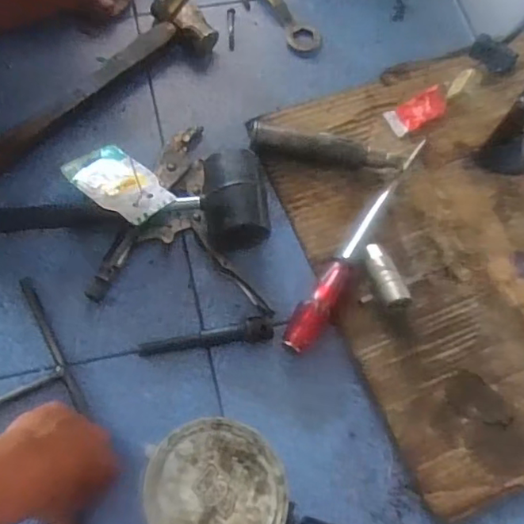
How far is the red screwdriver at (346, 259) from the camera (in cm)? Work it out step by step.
Opposite edges: (425, 141), (287, 348)
Physical size across the line of sight ≈ 24.9 cm
Size in the image = √((425 - 287)² + (348 - 141)²) = 249 px
Focal length ≈ 580 px
Depth = focal length · physical size / size in the image = 580 · 24.9 / 249 = 58.0 cm
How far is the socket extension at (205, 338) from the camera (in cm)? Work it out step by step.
Opposite edges: (136, 349), (273, 327)
Physical size across the line of sight ≈ 12.9 cm
Size in the image = √((273 - 136)² + (349 - 327)²) = 139 px
Depth = focal length · physical size / size in the image = 580 · 12.9 / 139 = 53.8 cm
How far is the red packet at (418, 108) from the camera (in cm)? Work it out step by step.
Opposite edges: (389, 128), (446, 95)
Physical size across the line of sight ≈ 7.2 cm
Size in the image = √((446 - 389)² + (128 - 95)²) = 66 px
Depth = focal length · physical size / size in the image = 580 · 7.2 / 66 = 63.3 cm
